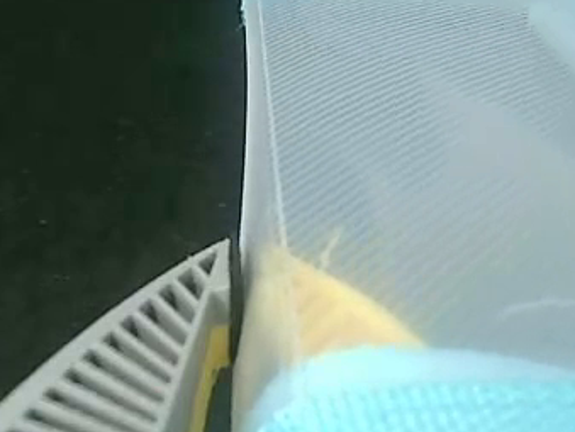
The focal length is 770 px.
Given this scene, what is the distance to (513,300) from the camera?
0.194 meters

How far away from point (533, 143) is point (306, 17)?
84 millimetres

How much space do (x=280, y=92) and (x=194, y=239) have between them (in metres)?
0.053

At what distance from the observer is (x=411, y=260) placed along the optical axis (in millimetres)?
198

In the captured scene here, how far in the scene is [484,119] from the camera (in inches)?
9.21

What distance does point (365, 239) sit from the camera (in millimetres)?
200

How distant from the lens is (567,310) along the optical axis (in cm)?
19.4

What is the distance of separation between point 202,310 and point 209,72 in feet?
0.518

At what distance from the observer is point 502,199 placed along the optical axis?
215 mm

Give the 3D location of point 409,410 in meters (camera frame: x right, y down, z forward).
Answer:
(0.015, 0.023, 0.093)

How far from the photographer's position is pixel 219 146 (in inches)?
10.00

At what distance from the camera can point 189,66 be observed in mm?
265

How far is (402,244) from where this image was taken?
201 millimetres

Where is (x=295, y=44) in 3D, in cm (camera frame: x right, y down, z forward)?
(0.3, -5.5, 24.5)

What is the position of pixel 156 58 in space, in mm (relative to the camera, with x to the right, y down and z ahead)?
(-45, -55, 266)

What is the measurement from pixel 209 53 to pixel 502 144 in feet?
0.348
